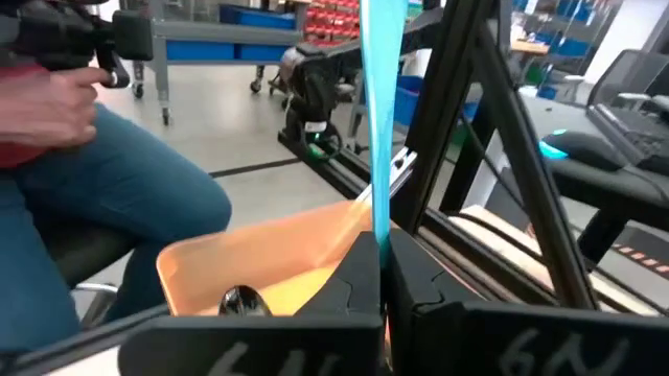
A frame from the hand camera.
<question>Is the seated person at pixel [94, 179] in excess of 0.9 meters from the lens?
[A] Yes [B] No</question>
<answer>B</answer>
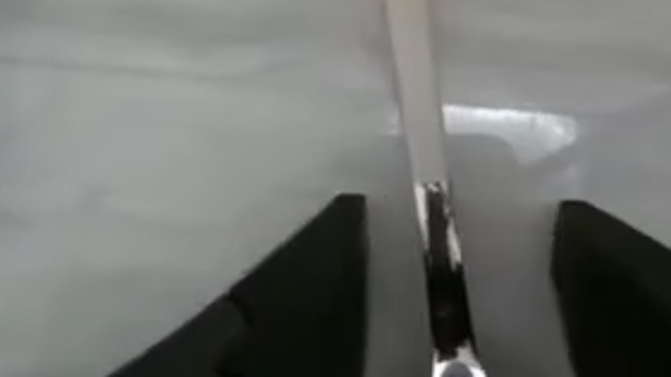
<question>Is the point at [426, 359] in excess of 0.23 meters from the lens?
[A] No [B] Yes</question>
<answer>A</answer>
